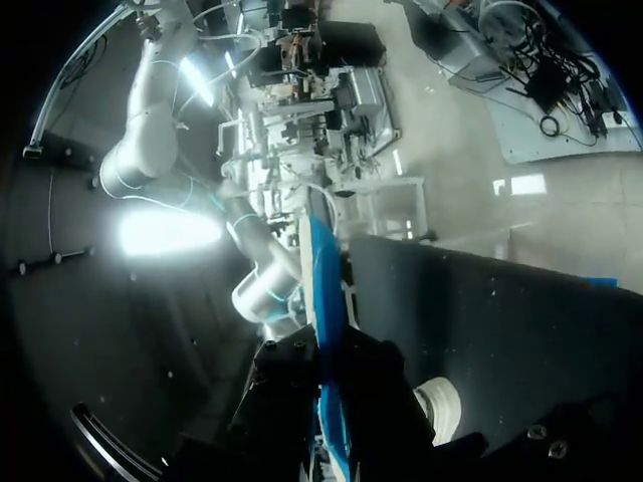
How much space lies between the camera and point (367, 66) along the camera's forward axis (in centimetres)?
132.3

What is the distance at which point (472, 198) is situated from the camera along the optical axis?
2.887 feet

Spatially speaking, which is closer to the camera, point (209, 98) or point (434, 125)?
point (434, 125)

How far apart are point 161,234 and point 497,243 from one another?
325.4cm

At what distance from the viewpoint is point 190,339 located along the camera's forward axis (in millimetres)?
2698

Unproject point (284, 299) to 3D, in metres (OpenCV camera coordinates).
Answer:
(-0.092, 0.112, 0.442)

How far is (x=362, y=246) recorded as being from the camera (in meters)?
0.553

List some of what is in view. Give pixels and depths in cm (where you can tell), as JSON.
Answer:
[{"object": "insole", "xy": [326, 331]}, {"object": "shoe", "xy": [443, 402], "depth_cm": 17.7}]

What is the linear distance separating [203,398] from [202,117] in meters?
5.858

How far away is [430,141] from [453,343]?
1.306 m

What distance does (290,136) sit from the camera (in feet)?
10.781

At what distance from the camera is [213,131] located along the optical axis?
4.349 meters

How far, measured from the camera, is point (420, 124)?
1.152 meters

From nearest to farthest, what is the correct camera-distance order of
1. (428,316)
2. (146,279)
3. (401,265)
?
1. (428,316)
2. (401,265)
3. (146,279)

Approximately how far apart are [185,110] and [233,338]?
5356 millimetres

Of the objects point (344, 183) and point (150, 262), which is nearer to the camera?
point (344, 183)

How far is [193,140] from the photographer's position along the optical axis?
3.502 metres

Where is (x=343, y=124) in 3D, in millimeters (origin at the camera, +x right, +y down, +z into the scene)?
(157, -1267, 1917)
